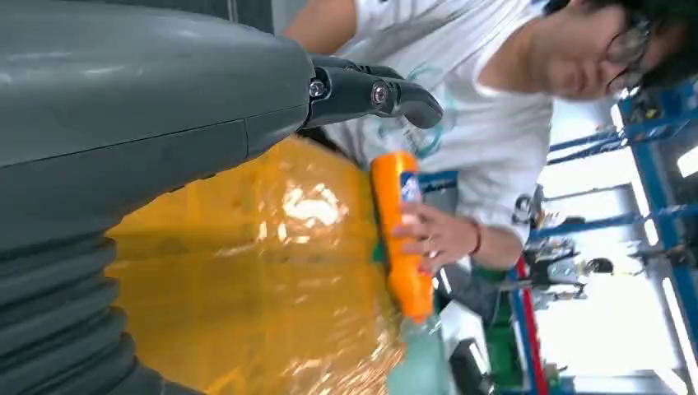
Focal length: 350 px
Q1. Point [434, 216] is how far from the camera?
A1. 20.8 inches.

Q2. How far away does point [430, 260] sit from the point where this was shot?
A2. 20.5 inches.

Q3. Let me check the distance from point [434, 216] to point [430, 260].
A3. 2.6 inches.

